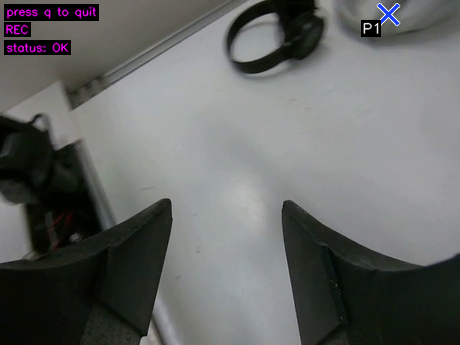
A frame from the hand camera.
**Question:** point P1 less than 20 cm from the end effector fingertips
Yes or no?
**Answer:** no

